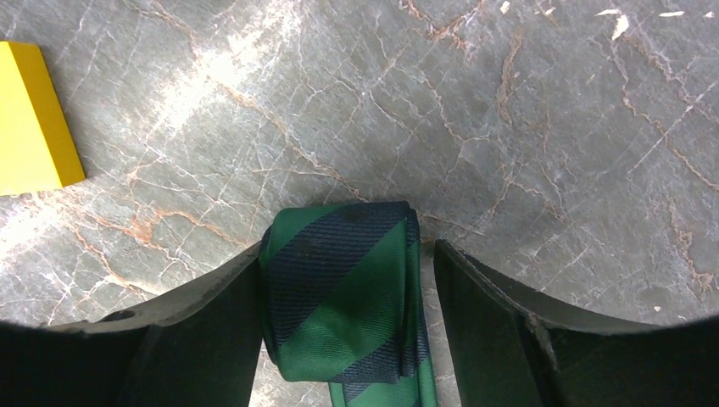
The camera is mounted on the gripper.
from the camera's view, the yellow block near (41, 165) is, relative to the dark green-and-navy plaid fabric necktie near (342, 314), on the left.
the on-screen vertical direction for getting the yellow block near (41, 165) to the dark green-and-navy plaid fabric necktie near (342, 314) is down
